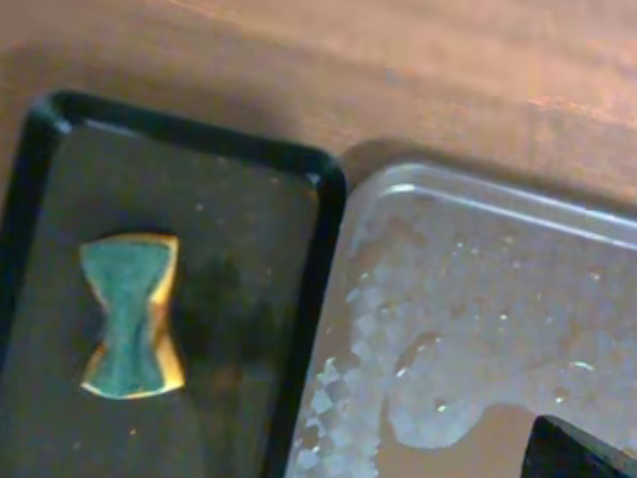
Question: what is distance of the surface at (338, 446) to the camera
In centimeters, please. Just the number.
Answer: 36.4

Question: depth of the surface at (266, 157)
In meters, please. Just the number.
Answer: 0.357

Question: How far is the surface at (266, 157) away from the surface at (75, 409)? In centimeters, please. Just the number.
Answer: 19.3

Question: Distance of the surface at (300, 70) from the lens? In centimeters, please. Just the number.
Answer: 38.1

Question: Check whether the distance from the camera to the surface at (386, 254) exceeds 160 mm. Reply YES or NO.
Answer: YES

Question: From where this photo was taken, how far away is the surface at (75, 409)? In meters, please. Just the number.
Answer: 0.336

